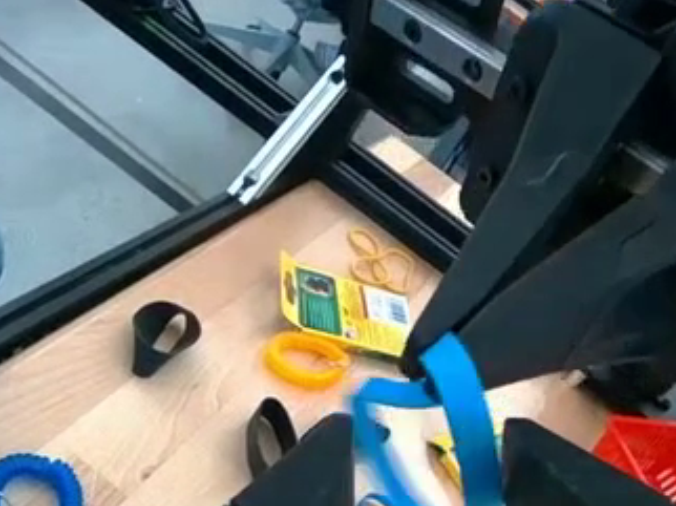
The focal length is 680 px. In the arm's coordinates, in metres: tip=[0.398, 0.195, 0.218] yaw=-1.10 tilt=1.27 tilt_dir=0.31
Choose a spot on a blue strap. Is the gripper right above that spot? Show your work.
Blue strap: at (452, 381)
Spot straight below the gripper: (438, 449)
Offset right in the picture ≈ -0.003 m
Offset up in the picture ≈ 0.006 m
Picture right, in the arm's axes = (cos(yaw), sin(yaw)) = (cos(-1.10), sin(-1.10)) = (0.454, -0.891)
Picture up, in the arm's axes = (-sin(yaw), cos(yaw)) = (0.891, 0.454)
Move = offset right * picture right + offset up * picture up = -0.003 * (0.454, -0.891) + 0.006 * (0.891, 0.454) = (0.004, 0.005) m
New position = tip + move = (0.398, 0.195) + (0.004, 0.005) = (0.402, 0.200) m
Distance to move = sqrt(0.004^2 + 0.005^2) = 0.006 m
Lined up (within 0.02 m)? 0.006 < 0.02, so yes
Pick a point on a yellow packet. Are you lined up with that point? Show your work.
Yellow packet: at (345, 311)
Spot straight below the gripper: (438, 449)
Offset right in the picture ≈ 0.075 m (as if seen from straight overhead; perspective puts the point's pixel left of the landing spot)
Offset up in the picture ≈ 0.317 m
Picture right, in the arm's axes = (cos(yaw), sin(yaw)) = (cos(-1.10), sin(-1.10)) = (0.454, -0.891)
Picture up, in the arm's axes = (-sin(yaw), cos(yaw)) = (0.891, 0.454)
Move = offset right * picture right + offset up * picture up = 0.075 * (0.454, -0.891) + 0.317 * (0.891, 0.454) = (0.316, 0.077) m
New position = tip + move = (0.398, 0.195) + (0.316, 0.077) = (0.714, 0.272) m
Distance to move = sqrt(0.316^2 + 0.077^2) = 0.325 m
Lined up (within 0.02 m)? 0.325 >= 0.02, so no
